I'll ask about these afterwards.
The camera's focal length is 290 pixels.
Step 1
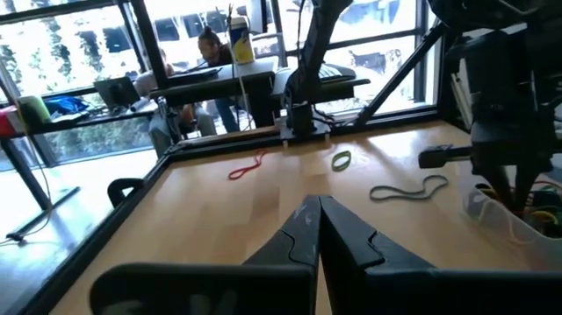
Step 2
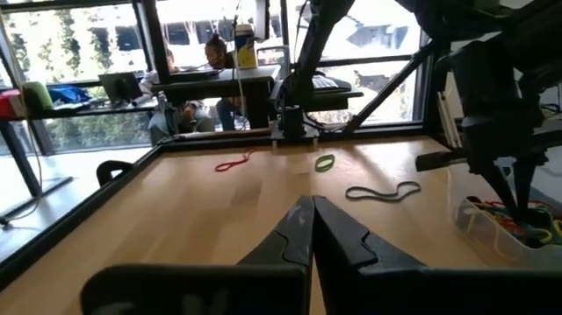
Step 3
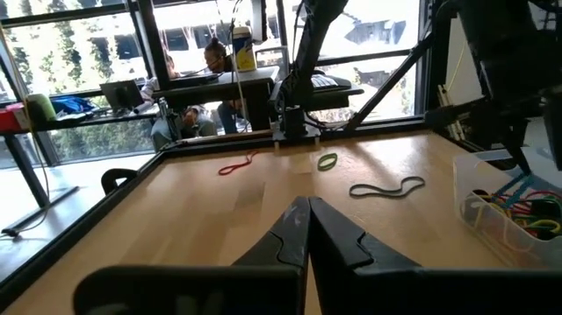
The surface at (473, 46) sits thirty-one centimetres from the camera.
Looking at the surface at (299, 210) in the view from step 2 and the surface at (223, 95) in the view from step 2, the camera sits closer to the surface at (299, 210) in the view from step 2.
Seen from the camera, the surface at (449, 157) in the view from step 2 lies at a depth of thirty-five centimetres.
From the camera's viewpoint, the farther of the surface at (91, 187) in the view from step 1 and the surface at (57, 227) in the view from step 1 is the surface at (91, 187) in the view from step 1.
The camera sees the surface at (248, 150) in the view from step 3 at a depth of seventy-six centimetres.
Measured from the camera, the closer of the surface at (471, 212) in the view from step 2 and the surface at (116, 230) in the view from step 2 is the surface at (471, 212) in the view from step 2.
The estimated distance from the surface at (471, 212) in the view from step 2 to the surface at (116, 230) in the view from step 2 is fifty centimetres.
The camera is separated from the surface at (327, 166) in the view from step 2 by sixty centimetres.
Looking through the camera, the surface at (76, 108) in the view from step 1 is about two hundred twenty-three centimetres away.
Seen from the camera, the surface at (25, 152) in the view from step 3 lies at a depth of two hundred fifty-four centimetres.
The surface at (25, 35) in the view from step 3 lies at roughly two hundred sixty-four centimetres from the camera.
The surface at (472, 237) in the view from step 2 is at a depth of thirty-five centimetres.
